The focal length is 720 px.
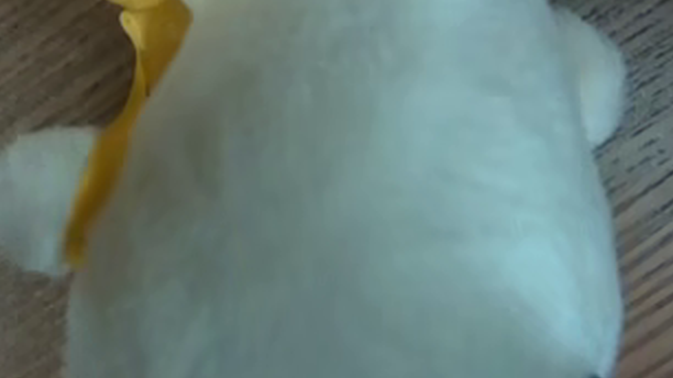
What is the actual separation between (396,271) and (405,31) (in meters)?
0.03

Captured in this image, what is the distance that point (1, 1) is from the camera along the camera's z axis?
0.12m

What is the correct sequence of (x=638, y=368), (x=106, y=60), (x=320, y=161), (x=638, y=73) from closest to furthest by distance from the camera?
(x=320, y=161) → (x=106, y=60) → (x=638, y=73) → (x=638, y=368)

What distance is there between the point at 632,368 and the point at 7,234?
5.67 inches

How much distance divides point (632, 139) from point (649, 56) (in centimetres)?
1.8

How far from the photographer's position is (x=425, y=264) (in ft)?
0.28

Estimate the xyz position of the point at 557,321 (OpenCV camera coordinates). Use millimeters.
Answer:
(25, 15, 88)

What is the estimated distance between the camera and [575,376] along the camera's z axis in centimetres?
9.0

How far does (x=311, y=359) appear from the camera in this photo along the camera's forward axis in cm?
8.1

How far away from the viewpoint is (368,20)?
0.09 meters

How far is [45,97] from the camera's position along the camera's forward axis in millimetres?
132

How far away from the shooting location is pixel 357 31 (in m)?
0.09

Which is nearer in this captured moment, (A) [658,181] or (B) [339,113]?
(B) [339,113]

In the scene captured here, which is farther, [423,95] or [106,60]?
[106,60]

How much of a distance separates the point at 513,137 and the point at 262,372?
1.61 inches

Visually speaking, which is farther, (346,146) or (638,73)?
(638,73)

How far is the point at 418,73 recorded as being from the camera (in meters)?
0.09

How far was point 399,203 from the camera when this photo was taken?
84mm

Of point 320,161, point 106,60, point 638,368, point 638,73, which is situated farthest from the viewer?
point 638,368

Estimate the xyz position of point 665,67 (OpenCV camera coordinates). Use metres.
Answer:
(0.067, -0.026, 0.158)

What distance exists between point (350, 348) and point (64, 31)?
86mm

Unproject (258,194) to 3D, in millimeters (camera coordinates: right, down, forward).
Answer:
(-9, 1, 84)
